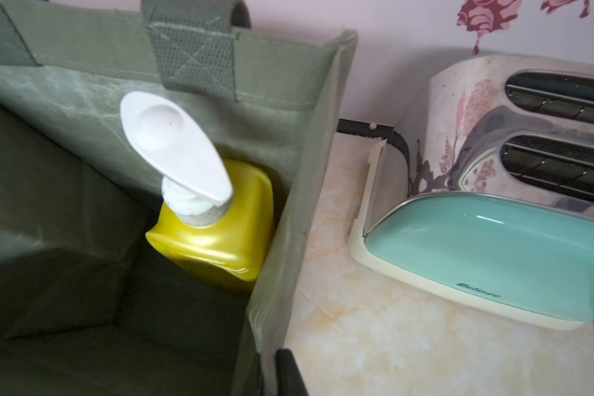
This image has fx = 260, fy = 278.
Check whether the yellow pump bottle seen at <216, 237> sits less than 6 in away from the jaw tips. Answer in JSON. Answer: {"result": true}
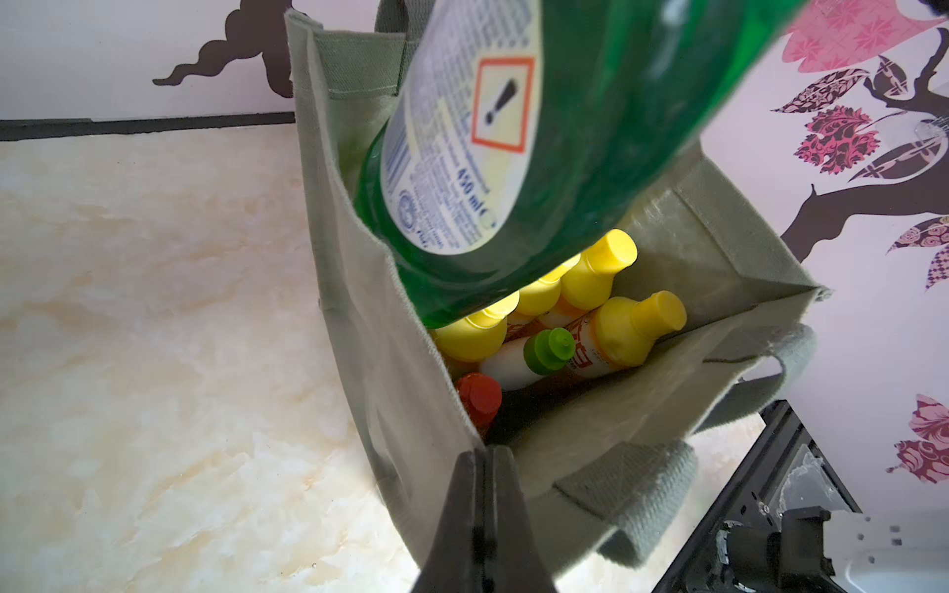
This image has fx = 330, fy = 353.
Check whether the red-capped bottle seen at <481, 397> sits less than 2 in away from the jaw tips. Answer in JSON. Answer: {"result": false}
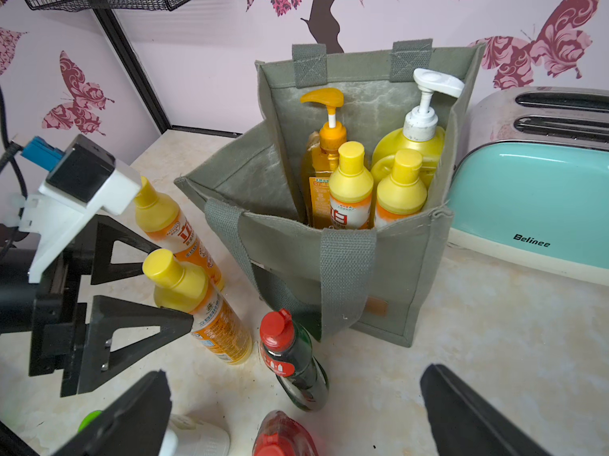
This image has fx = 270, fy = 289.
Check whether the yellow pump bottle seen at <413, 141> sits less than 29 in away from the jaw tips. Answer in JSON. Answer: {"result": true}
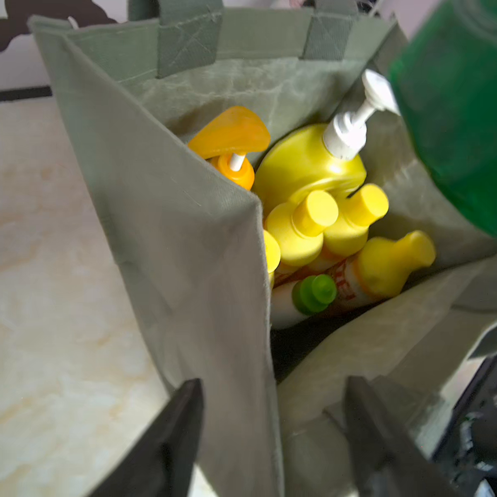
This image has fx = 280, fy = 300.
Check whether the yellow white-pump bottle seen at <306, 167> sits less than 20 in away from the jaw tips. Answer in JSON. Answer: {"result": true}
